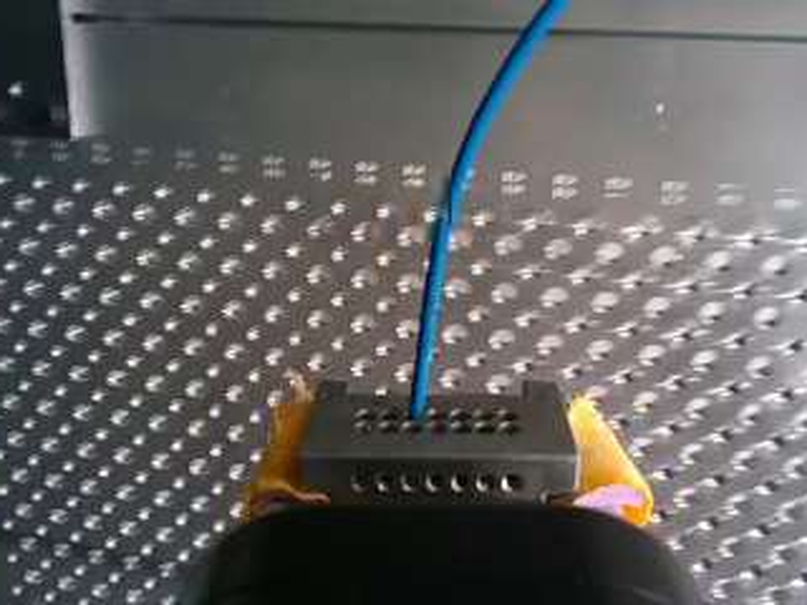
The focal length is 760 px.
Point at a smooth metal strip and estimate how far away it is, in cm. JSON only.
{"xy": [646, 86], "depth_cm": 27.8}
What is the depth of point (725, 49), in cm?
27.0
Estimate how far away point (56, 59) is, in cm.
32.0
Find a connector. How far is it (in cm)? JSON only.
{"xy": [437, 437], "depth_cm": 11.4}
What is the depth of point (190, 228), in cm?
33.2
